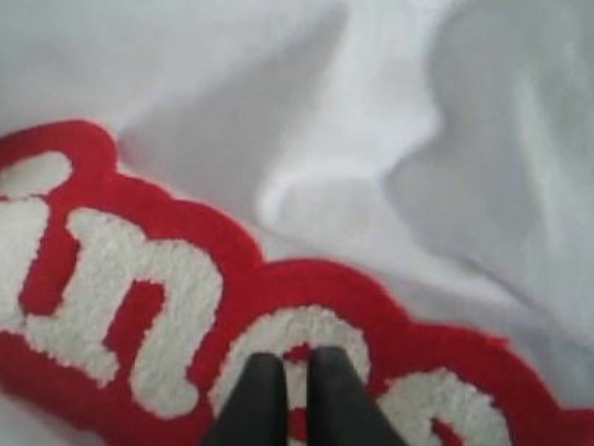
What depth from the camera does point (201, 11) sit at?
0.184 meters

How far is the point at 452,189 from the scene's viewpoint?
17.4 cm

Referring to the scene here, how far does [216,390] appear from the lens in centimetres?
17.5

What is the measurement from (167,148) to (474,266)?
0.275ft

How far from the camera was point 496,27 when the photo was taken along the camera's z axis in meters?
0.173

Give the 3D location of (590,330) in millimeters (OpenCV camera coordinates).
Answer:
(67, 25, 168)

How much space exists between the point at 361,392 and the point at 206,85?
0.112 metres

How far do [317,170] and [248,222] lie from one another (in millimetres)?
22

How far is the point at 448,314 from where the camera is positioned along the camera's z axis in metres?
0.174

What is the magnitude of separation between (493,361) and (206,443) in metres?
0.103

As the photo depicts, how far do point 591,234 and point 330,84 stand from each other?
0.232ft

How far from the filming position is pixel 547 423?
16.9 centimetres

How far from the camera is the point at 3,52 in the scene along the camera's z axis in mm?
192

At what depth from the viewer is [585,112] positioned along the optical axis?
0.556ft

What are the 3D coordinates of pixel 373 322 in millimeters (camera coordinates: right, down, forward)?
(19, 24, 176)

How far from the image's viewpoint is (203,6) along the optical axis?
184 millimetres

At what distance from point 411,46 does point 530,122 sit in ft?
0.111

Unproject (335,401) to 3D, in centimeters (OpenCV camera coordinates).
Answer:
(0.5, 2.3, 9.4)
